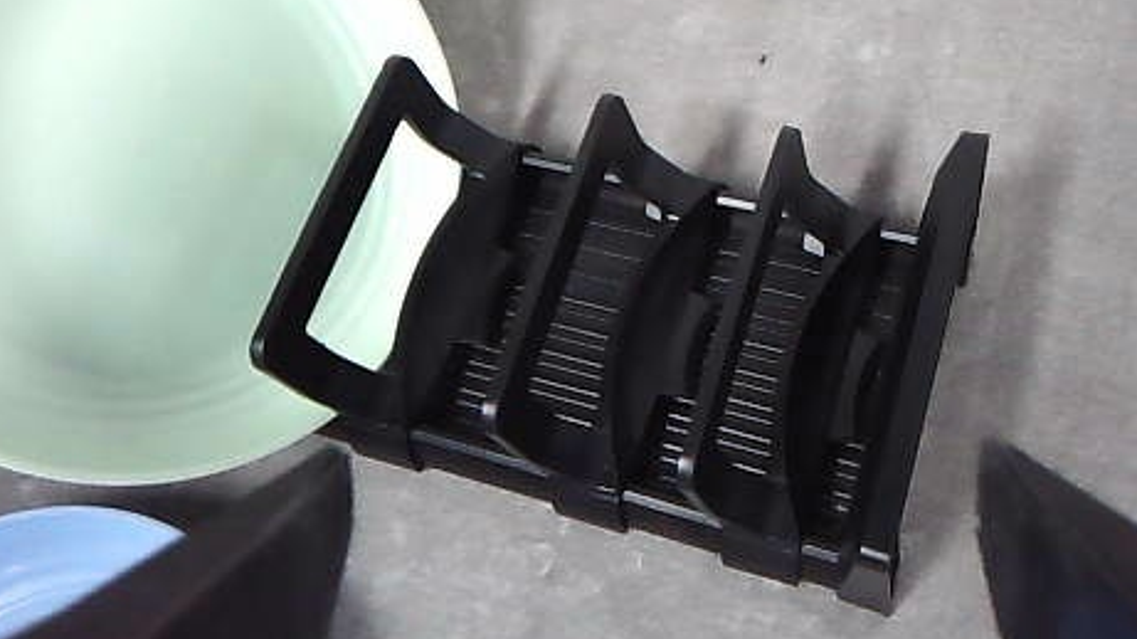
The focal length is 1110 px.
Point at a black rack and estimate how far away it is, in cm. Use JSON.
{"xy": [635, 346], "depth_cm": 34.4}
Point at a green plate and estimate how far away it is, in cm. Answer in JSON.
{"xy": [131, 30], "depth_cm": 34.8}
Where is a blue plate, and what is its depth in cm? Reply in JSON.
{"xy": [6, 573], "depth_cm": 36.8}
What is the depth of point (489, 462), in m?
0.347
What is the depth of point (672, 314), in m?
0.356
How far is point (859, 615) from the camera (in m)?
0.323
